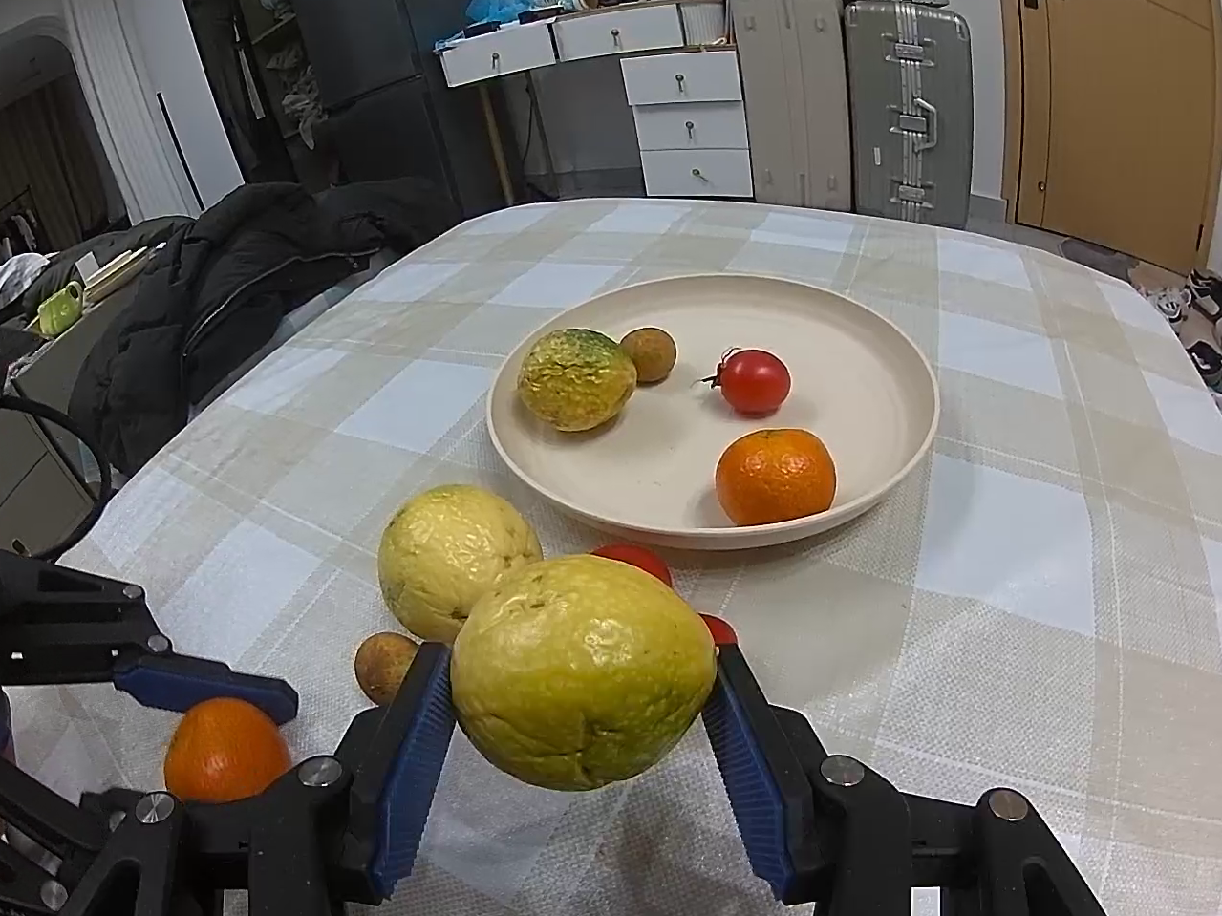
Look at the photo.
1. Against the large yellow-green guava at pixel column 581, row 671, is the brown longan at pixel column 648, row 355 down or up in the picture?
up
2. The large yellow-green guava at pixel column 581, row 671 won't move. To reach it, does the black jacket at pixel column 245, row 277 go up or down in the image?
down
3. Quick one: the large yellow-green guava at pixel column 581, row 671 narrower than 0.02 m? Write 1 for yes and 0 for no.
0
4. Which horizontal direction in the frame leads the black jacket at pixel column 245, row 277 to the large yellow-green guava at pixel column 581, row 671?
right
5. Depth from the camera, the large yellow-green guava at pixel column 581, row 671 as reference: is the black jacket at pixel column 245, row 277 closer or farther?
farther
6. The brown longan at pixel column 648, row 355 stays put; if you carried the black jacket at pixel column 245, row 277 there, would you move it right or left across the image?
right
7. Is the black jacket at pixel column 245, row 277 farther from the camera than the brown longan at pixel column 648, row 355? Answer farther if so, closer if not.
farther
